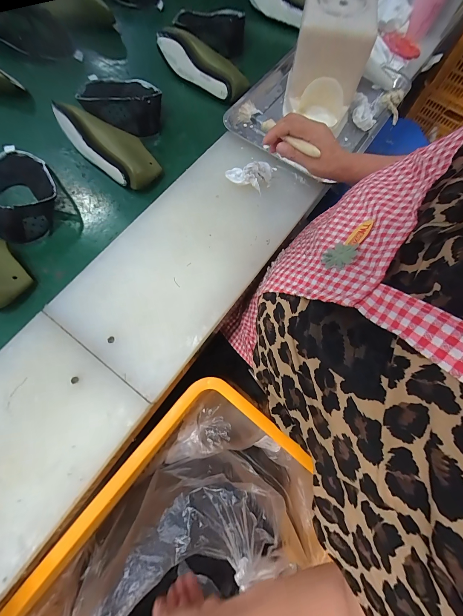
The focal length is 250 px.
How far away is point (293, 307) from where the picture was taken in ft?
0.88

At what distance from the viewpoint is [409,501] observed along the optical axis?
14.7 centimetres

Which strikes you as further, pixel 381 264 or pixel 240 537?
pixel 240 537

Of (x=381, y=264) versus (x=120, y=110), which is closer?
(x=381, y=264)

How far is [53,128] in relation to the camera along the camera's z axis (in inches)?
24.32

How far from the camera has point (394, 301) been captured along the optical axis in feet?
0.59

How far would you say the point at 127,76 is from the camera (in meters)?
0.62

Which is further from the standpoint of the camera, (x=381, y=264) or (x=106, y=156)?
(x=106, y=156)

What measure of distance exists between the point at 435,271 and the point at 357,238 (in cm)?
10.0

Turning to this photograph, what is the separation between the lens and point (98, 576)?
449 mm

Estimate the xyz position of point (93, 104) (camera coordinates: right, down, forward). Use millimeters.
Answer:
(-304, -451, 549)

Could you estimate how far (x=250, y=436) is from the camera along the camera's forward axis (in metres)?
0.51

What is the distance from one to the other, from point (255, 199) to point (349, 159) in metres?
0.18

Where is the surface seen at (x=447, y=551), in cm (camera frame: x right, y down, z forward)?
(9.7, 10.8, 11.5)

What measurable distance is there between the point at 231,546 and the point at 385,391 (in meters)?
0.39

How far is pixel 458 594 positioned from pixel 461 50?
175.5 centimetres

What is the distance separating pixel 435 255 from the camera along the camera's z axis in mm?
170

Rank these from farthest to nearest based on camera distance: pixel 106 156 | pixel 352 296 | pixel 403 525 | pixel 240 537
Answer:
pixel 106 156 → pixel 240 537 → pixel 352 296 → pixel 403 525

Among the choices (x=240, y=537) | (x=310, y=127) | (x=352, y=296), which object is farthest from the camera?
(x=240, y=537)

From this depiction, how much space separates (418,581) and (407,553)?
1.1 cm

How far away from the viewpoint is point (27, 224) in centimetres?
49.4

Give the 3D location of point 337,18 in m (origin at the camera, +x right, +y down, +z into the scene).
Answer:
(0.178, -0.485, 0.386)

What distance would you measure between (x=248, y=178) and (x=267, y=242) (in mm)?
134
